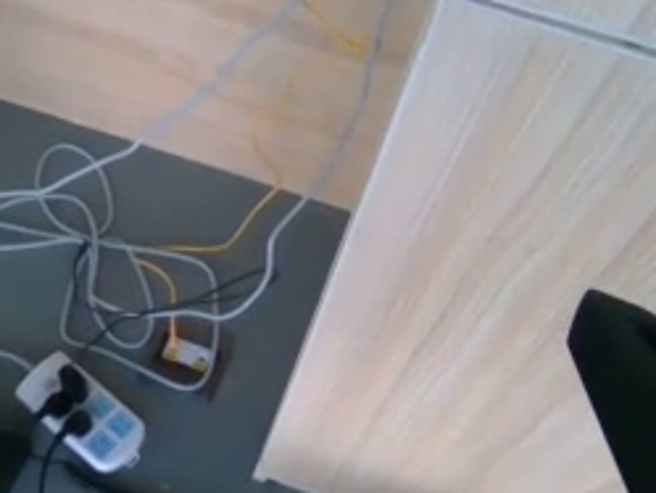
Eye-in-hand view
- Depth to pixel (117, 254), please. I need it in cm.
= 115.6
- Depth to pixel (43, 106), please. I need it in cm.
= 125.1
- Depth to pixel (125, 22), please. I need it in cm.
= 110.5
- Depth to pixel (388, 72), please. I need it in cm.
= 107.8
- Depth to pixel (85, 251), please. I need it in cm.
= 114.9
